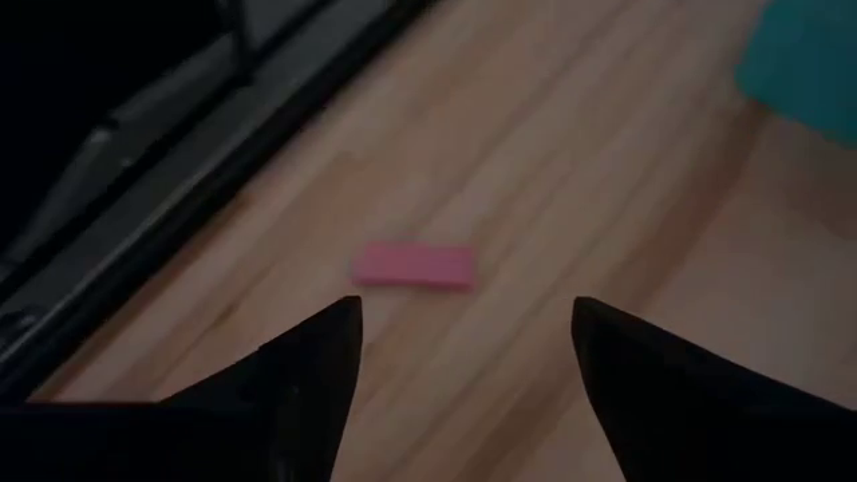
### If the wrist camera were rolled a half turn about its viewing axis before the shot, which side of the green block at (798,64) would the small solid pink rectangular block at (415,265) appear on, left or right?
Right

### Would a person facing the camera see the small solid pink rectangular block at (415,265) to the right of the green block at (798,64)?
Yes

